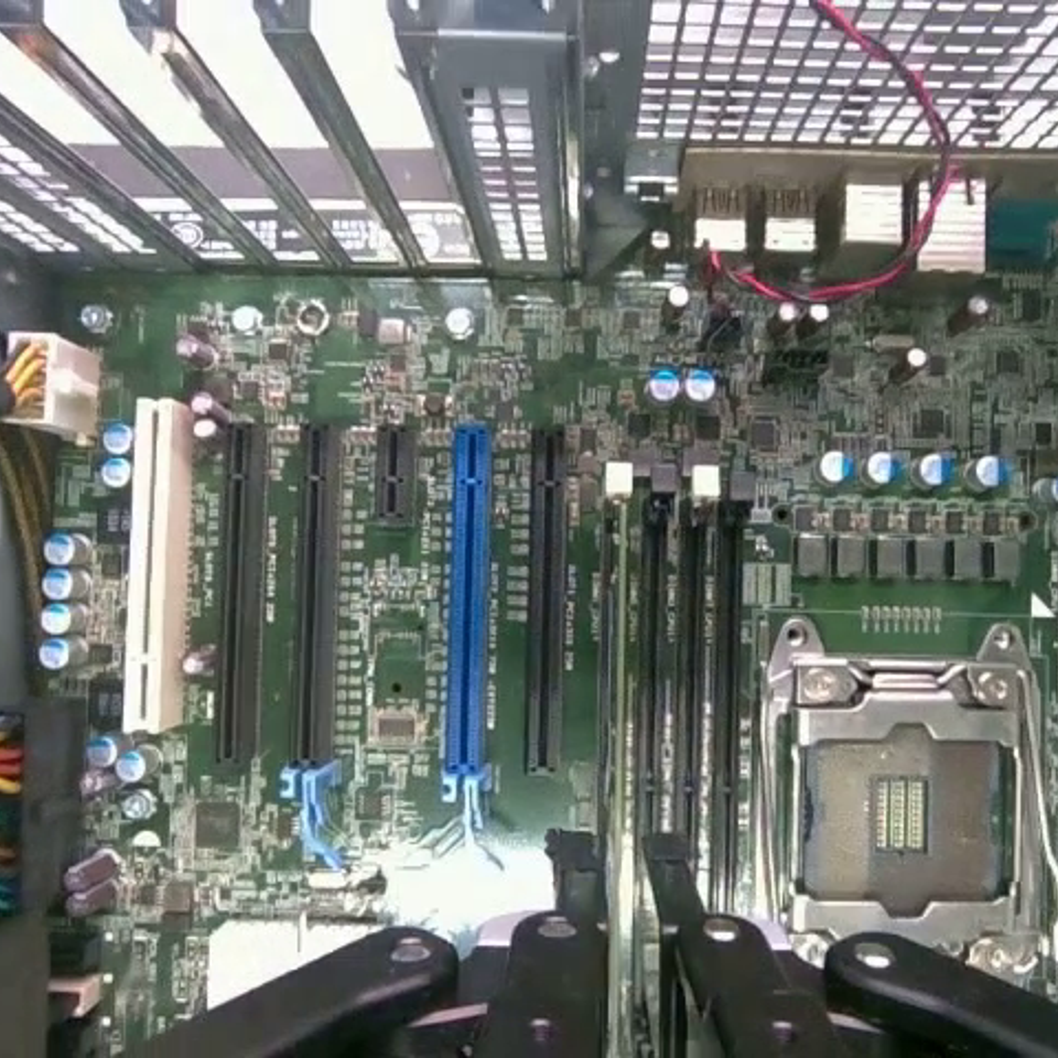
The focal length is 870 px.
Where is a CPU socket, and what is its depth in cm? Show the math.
Location: (900, 814)
Endpoints: (759, 793), (1043, 802)
Span in pixels = √((1043 − 759)² + (802 − 793)²) = 284 px
Actual span ≈ 7.6 cm
Distance from the camera = focal length × actual span / span in pixels = 870 × 7.6 / 284 = 23.3 cm
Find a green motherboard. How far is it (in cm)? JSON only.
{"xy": [900, 567], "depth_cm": 22.8}
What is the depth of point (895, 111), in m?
0.18
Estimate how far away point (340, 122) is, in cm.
15.8
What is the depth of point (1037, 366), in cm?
23.6
